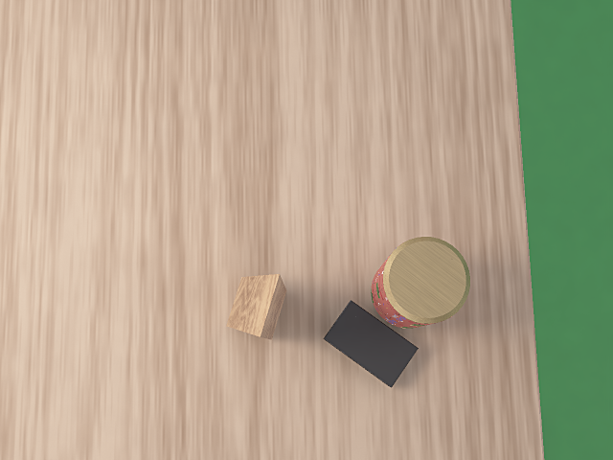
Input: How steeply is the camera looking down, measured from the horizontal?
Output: ~80°
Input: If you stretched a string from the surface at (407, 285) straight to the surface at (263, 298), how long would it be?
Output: ~0.108 m
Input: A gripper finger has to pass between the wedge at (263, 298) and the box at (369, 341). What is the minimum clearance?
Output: ~0.044 m
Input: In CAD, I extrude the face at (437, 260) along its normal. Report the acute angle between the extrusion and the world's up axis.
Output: ~0°
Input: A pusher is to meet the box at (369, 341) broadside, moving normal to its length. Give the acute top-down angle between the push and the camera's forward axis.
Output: ~36°
